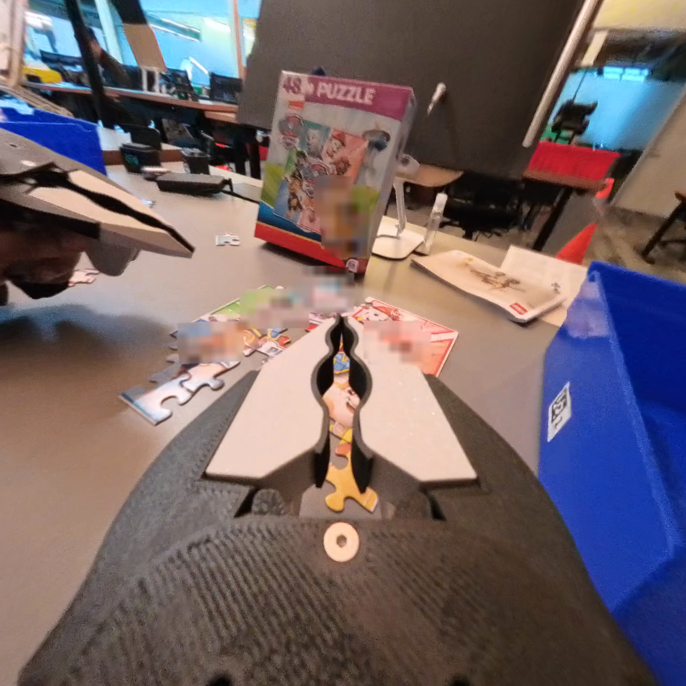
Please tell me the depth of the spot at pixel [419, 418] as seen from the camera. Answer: Approximately 3.1 in.
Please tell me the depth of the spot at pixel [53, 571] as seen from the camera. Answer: Approximately 5.3 in.
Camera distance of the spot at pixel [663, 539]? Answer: Approximately 3.2 in.
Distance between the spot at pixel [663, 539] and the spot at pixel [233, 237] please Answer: Approximately 20.4 in.
